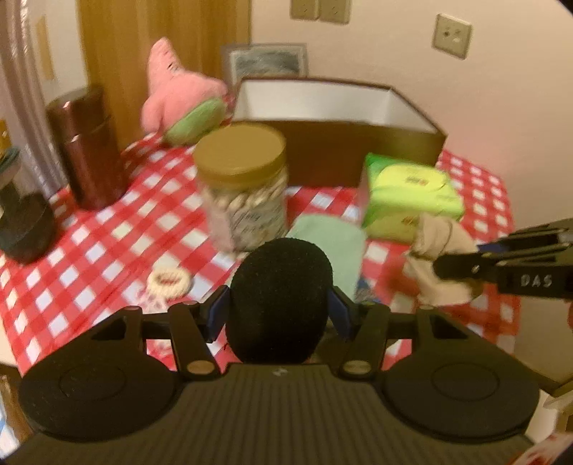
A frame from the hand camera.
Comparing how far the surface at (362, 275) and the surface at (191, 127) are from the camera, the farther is the surface at (191, 127).
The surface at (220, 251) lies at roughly 32.9 cm from the camera.
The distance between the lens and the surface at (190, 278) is 29.2 cm.
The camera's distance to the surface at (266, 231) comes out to 29.7 cm.
